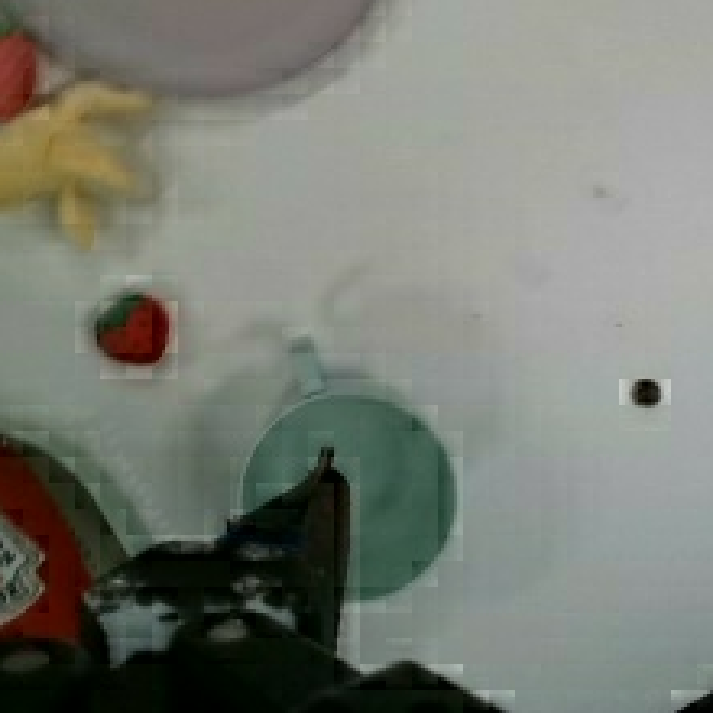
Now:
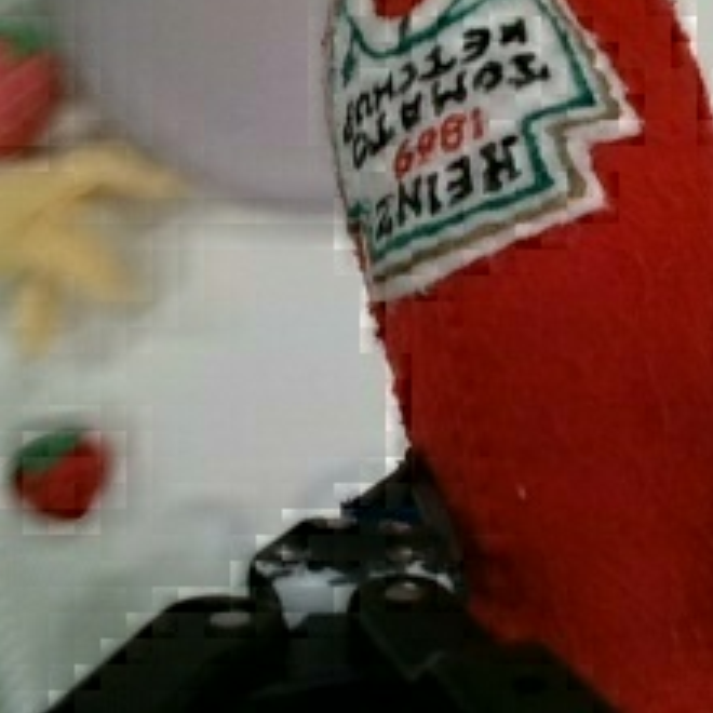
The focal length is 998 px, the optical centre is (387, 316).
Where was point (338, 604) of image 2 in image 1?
on the gripper
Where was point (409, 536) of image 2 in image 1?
on the gripper
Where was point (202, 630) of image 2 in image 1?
on the gripper
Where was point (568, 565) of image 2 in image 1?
out of view
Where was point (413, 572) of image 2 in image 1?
on the gripper
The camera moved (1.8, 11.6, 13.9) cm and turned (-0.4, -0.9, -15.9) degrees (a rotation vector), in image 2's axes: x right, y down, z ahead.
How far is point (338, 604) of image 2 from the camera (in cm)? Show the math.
Same point in image 1: it moves with the camera, so can't triangulate
Depth by eye: about 11.4 cm
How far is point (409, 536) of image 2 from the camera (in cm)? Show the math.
Same point in image 1: it moves with the camera, so can't triangulate
Depth by eye: about 12.8 cm
